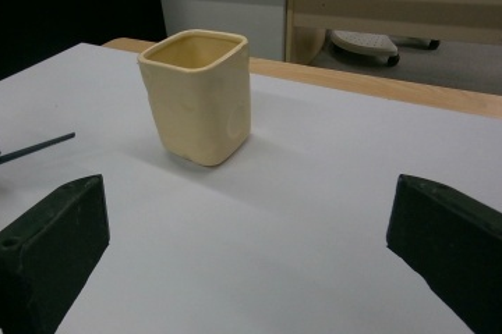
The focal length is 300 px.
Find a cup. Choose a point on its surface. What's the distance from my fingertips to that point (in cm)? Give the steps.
Where the fingertips would meet: pixel (243, 184), depth ≈ 11.2 cm
Cup: pixel (200, 93), depth ≈ 24.7 cm
Forward = object depth - fingertip depth = 24.7 - 11.2 = 13.5 cm
Right of the fingertips ≈ -2.5 cm
Down from the fingertips ≈ -6.6 cm
Distance = √(forward² + right² + down²) = √(13.5² + (-2.5)² + (-6.6)²) = 15.2 cm
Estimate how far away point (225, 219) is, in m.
0.261
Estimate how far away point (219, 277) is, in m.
0.221
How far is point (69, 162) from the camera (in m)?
0.344
